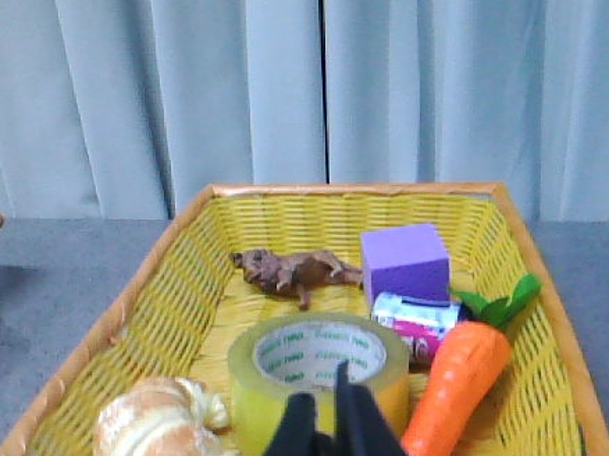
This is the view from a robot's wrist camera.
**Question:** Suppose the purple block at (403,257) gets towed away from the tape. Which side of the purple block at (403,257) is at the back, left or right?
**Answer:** left

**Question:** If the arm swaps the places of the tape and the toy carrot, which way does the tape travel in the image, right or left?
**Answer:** right

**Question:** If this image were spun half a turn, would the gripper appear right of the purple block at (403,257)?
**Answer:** yes

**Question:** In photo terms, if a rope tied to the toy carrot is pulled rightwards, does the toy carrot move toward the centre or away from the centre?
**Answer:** away from the centre

